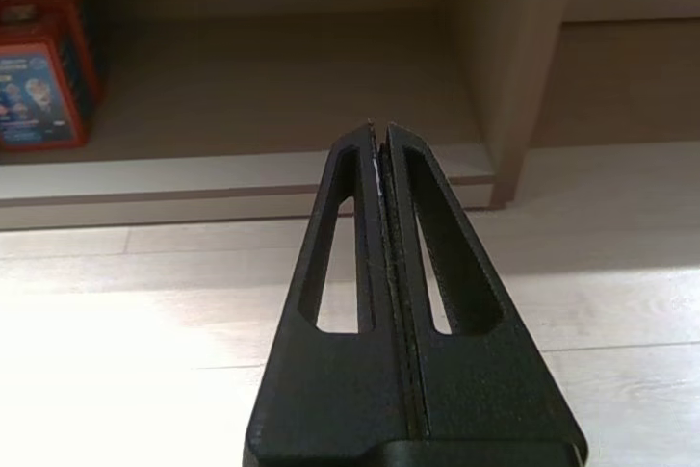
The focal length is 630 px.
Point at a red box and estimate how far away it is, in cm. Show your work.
Location: (19, 56)
Opposite edges: (9, 25), (48, 148)
Apparent size = √((48 - 9)² + (148 - 25)²) = 129 px
Actual size ≈ 19.8 cm
Distance from the camera = focal length · actual size / apparent size = 630 · 19.8 / 129 = 96.7 cm
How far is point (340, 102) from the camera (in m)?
1.079
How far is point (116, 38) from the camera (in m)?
1.235
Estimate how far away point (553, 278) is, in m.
0.901
